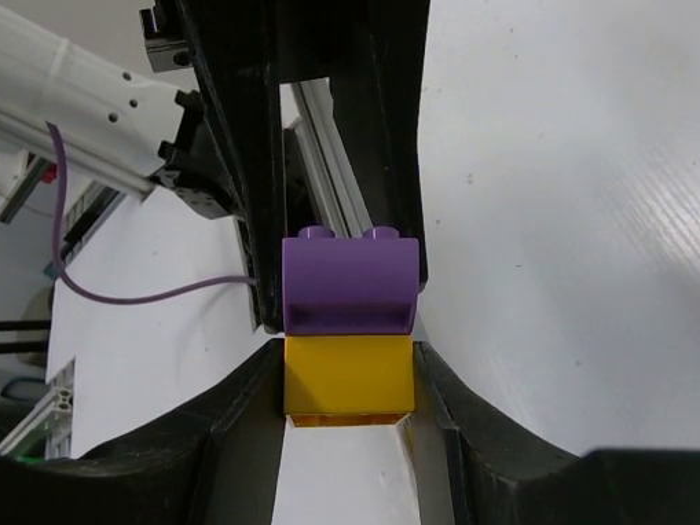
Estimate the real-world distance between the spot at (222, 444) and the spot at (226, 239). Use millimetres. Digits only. 562
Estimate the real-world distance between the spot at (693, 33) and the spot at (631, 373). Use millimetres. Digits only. 216
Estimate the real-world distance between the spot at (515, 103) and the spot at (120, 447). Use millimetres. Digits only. 396
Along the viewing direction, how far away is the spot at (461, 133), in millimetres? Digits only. 435
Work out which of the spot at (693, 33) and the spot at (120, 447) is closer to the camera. spot at (120, 447)
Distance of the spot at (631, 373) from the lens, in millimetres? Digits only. 287
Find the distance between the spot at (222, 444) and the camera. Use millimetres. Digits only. 79
